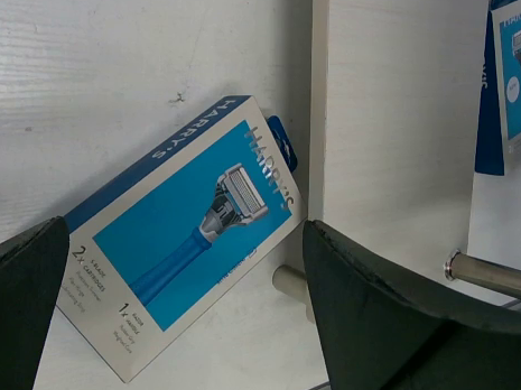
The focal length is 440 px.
Give the straight-line distance between the blue-and-white box seen at column 170, row 233 and the tool tip. Measure in millimeters. Tell me briefly.
I estimate 151 millimetres.
